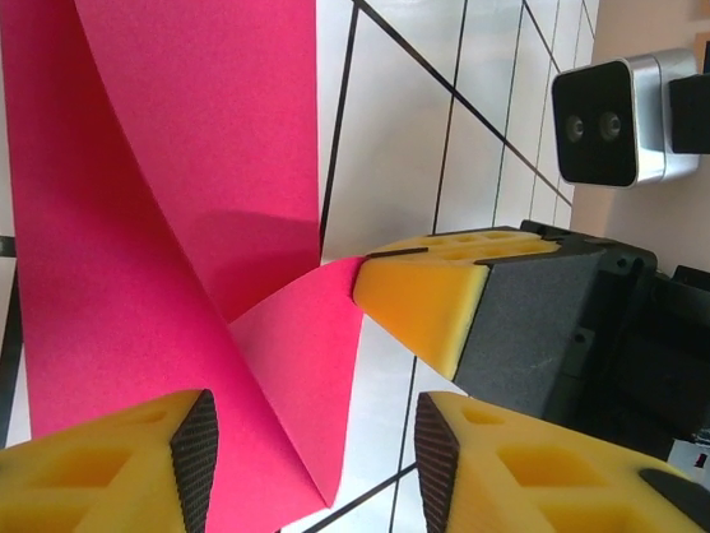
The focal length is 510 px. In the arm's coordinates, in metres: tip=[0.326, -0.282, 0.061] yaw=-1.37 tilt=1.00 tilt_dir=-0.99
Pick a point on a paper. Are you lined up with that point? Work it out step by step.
Paper: at (159, 70)
Going straight down, the gripper lands at: (143, 352)
Gap right in the image ≈ 0.008 m
Gap up in the image ≈ 0.067 m
Image right, in the arm's axes = (cos(yaw), sin(yaw)) = (cos(-1.37), sin(-1.37)) = (0.199, -0.980)
Image up, in the arm's axes = (-sin(yaw), cos(yaw)) = (0.980, 0.199)
Move = gap right × image right + gap up × image up = 0.008 × (0.199, -0.980) + 0.067 × (0.980, 0.199) = (0.067, 0.005) m
New position = tip + move = (0.326, -0.282) + (0.067, 0.005) = (0.393, -0.277) m
Distance to move = √(0.067² + 0.005²) = 0.067 m
Lined up (within 0.02 m)? 0.067 ≥ 0.02, so no
